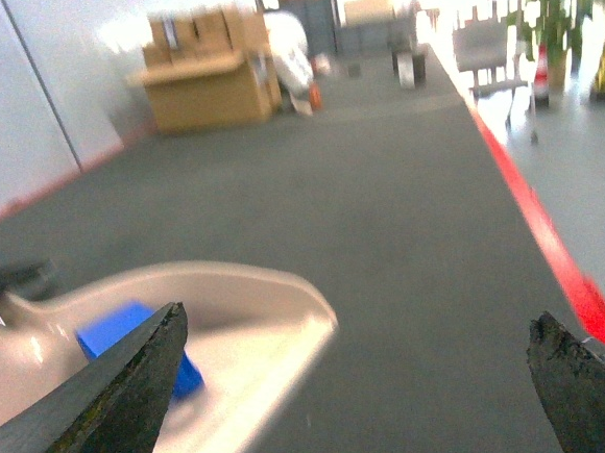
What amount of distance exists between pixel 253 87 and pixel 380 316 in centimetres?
121.3

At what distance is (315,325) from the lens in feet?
0.861

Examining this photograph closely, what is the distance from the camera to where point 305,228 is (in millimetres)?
765

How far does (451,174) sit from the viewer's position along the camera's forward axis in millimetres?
856

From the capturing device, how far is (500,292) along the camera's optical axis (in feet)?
1.671

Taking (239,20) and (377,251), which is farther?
(239,20)

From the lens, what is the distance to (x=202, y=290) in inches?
11.68

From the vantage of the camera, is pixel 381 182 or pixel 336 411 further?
pixel 381 182

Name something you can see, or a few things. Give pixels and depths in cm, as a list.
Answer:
- tray (237, 291): 28.8 cm

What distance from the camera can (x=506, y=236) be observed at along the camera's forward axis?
2.024ft

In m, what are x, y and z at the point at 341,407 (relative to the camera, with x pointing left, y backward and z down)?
(-0.038, -0.402, 0.177)

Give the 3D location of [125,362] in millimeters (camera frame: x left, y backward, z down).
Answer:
(33, -78, 25)

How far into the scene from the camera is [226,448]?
0.666ft

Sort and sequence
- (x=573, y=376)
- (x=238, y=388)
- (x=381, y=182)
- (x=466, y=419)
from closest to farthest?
(x=573, y=376) < (x=238, y=388) < (x=466, y=419) < (x=381, y=182)

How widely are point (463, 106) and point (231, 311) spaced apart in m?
1.209

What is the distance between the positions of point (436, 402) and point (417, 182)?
1.777ft

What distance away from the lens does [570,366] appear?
0.268 ft

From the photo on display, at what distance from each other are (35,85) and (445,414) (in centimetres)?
146.5
